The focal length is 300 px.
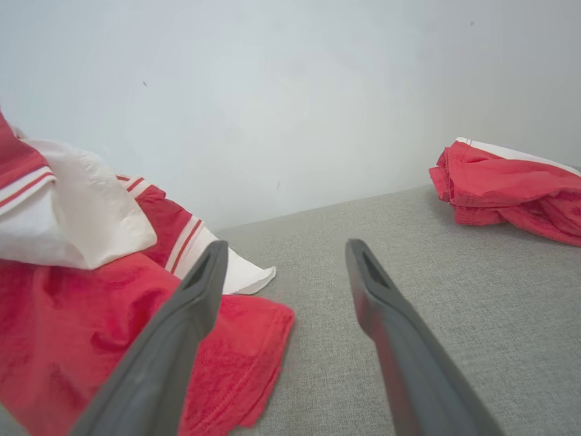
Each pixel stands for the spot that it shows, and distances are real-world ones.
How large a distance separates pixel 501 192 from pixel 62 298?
0.324 metres

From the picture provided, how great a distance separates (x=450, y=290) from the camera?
22.7 cm

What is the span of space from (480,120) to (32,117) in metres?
0.804

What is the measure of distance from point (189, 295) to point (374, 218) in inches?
11.80

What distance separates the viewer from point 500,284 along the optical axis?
8.67 inches

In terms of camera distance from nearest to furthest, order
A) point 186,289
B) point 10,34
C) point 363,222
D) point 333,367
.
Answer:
point 186,289 → point 333,367 → point 363,222 → point 10,34

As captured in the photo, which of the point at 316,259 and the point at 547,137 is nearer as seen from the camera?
the point at 316,259

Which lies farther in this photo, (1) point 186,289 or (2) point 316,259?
(2) point 316,259

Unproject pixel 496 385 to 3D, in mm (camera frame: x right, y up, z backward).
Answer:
(117, -95, -163)

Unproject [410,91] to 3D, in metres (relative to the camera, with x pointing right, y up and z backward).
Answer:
(0.198, 0.209, -0.483)

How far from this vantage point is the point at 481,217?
0.266 meters

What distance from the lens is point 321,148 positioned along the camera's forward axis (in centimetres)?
53.4

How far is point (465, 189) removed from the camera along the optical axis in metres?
0.254

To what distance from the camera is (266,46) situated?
1.538 ft

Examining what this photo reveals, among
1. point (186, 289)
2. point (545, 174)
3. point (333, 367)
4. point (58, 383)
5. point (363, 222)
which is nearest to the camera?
point (186, 289)

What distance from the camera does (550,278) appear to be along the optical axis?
213mm

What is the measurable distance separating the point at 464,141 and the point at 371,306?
33.6cm

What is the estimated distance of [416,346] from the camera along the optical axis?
6.8 cm

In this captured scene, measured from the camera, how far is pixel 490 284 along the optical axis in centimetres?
22.2

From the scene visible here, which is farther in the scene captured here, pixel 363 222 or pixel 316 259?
pixel 363 222

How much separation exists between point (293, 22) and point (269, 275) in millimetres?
393

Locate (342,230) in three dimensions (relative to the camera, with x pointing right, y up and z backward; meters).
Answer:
(0.061, -0.014, -0.344)

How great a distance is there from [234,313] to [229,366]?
0.038m
